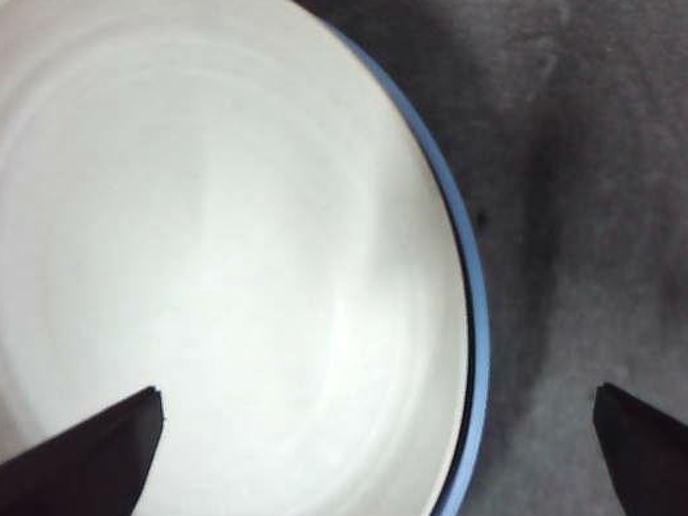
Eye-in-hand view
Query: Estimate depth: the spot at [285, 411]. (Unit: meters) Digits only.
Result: 0.191
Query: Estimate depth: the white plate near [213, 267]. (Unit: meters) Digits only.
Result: 0.199
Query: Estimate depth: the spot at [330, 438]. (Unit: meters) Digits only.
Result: 0.183
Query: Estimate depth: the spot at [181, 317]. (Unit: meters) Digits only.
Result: 0.206
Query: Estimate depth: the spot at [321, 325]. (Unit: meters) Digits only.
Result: 0.186
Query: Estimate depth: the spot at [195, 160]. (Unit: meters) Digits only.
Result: 0.198
